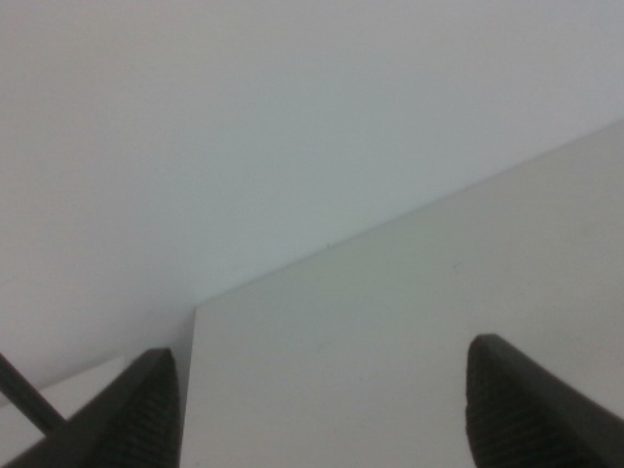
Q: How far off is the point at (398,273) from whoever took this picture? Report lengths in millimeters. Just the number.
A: 613
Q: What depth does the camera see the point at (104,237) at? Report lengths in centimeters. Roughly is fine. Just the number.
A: 66
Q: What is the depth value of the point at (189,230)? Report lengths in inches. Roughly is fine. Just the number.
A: 26
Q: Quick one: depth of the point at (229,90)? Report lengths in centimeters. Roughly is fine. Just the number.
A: 60
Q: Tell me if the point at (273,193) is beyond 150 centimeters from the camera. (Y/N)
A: N
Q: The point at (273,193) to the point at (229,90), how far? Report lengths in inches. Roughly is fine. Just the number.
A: 5
